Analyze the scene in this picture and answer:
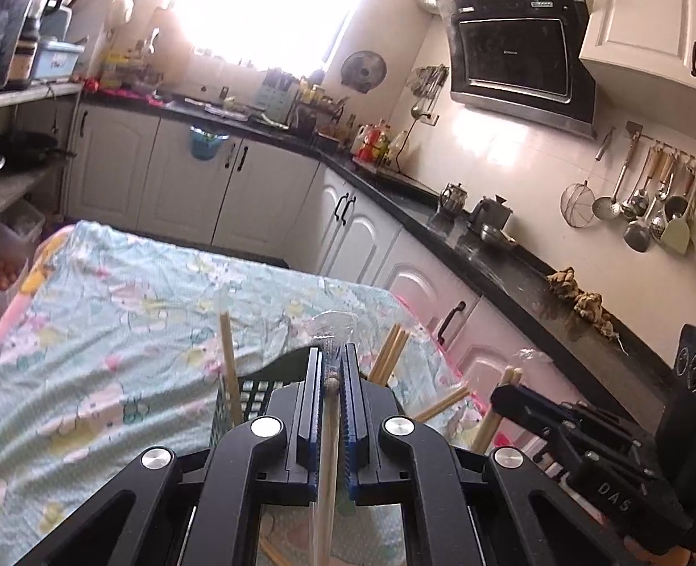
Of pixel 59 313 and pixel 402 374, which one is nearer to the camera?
pixel 59 313

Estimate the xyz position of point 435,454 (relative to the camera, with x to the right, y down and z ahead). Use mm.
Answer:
(20, 38, 69)

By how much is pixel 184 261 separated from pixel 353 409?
2.047 feet

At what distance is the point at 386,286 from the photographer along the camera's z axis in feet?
3.589

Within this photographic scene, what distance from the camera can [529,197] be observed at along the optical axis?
4.143 ft

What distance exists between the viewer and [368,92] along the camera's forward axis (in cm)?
207.6

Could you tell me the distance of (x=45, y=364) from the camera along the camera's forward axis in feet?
0.945

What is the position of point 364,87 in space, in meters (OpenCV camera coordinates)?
(0.122, -1.276, 2.050)

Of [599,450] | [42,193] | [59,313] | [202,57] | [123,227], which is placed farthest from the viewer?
[202,57]

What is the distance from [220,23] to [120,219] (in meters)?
1.337

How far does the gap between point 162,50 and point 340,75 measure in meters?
1.129

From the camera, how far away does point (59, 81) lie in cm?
87.3

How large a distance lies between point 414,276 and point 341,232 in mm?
516

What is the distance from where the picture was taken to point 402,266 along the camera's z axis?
3.436ft

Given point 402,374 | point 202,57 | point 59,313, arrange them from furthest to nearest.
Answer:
1. point 202,57
2. point 402,374
3. point 59,313

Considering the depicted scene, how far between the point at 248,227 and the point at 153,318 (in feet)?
4.498

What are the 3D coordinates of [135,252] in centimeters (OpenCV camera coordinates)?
(-39.3, -5.6, 56.4)

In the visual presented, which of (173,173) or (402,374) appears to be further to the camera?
(173,173)

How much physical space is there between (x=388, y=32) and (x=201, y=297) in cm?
224.7

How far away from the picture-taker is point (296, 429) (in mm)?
76

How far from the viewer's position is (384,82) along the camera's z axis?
2077mm

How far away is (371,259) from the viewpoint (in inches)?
47.16

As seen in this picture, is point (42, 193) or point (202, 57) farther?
point (202, 57)
